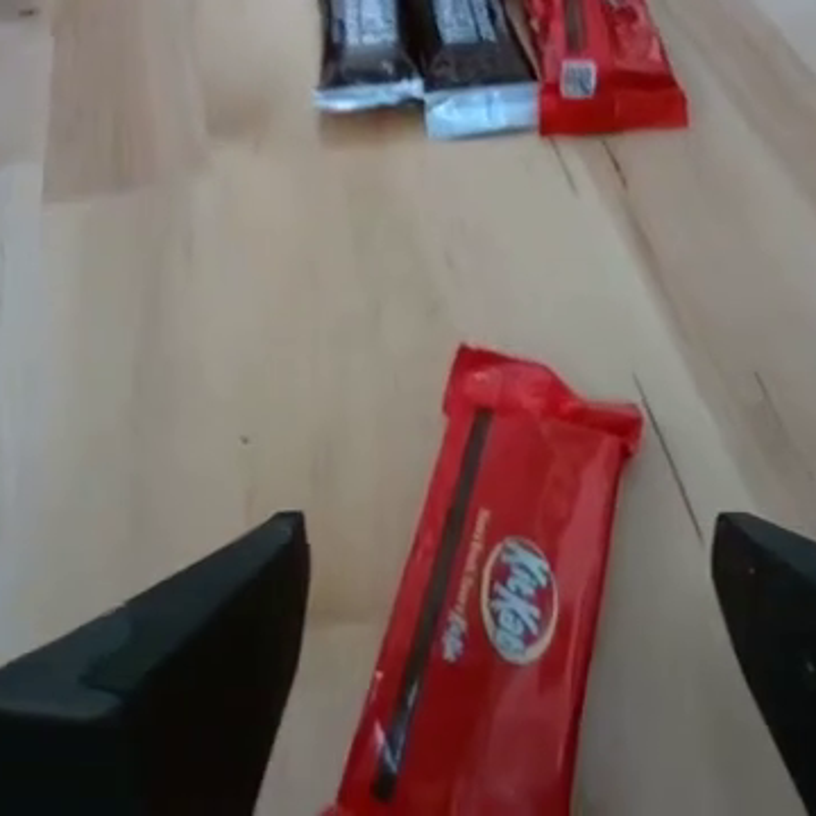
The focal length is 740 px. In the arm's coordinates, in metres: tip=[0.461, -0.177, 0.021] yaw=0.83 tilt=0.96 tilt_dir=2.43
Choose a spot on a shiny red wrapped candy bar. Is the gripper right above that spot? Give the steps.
Shiny red wrapped candy bar: at (499, 592)
Going straight down, the gripper lands at: (514, 565)
Error right in the picture ~ -0.002 m
Error up in the picture ~ -0.005 m
Picture right, in the arm's axes = (cos(yaw), sin(yaw)) = (cos(0.83), sin(0.83)) = (0.675, 0.738)
Picture up, in the arm's axes = (-sin(yaw), cos(yaw)) = (-0.738, 0.675)
Move = error right * picture right + error up * picture up = -0.002 * (0.675, 0.738) + (-0.005) * (-0.738, 0.675) = (0.002, -0.005) m
New position = tip + move = (0.461, -0.177) + (0.002, -0.005) = (0.463, -0.182) m
Distance to move = sqrt(0.002**2 + (-0.005)**2) = 0.005 m
Lined up (within 0.02 m)? 0.005 < 0.02, so yes
